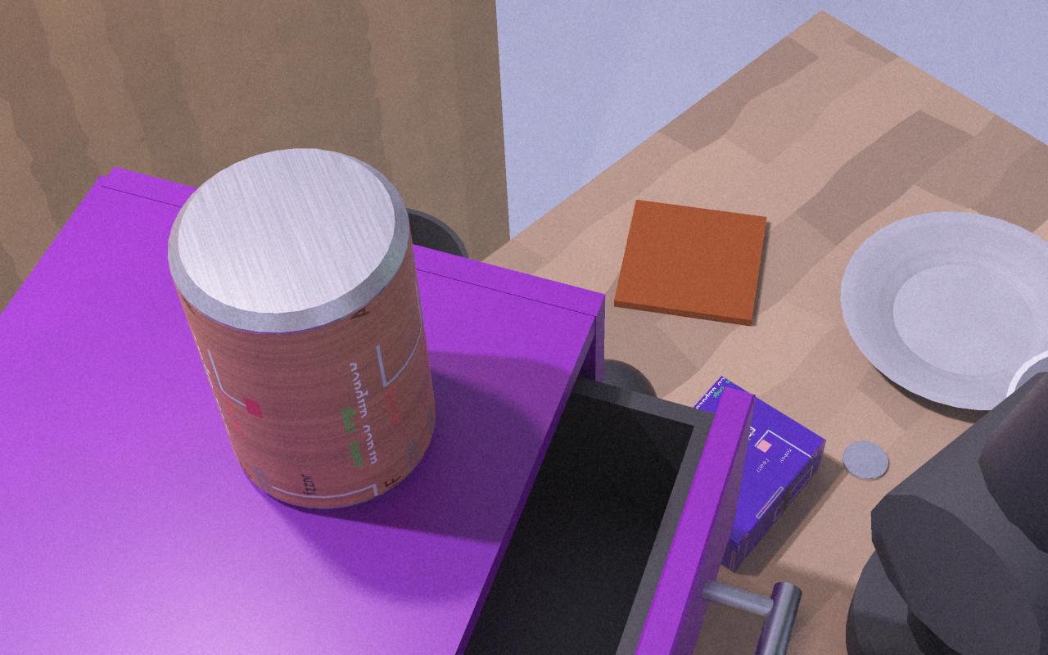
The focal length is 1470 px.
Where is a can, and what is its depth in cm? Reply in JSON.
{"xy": [309, 323], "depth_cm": 42.8}
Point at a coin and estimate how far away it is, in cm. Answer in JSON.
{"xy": [865, 460], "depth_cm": 78.4}
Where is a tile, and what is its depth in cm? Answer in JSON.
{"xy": [691, 263], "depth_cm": 86.4}
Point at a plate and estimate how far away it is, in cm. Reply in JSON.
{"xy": [949, 304], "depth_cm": 84.2}
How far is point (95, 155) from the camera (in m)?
1.10
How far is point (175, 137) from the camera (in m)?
1.15
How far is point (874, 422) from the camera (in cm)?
80.1
